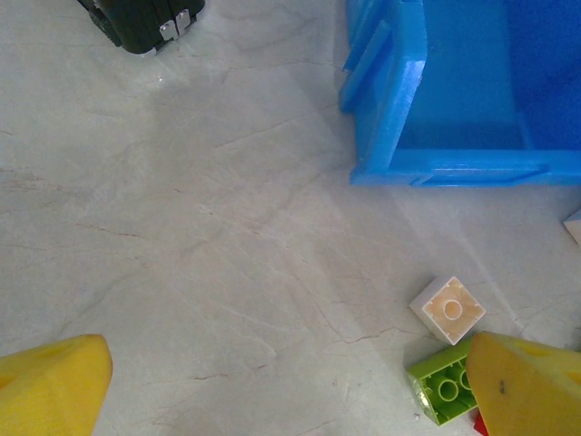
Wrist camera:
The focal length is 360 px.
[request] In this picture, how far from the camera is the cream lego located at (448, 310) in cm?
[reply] 23.0
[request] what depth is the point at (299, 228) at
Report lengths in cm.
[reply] 24.6
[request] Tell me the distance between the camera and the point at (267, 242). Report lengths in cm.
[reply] 24.3
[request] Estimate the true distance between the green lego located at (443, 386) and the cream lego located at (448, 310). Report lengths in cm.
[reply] 4.8
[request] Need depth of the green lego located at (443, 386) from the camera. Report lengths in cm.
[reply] 22.6
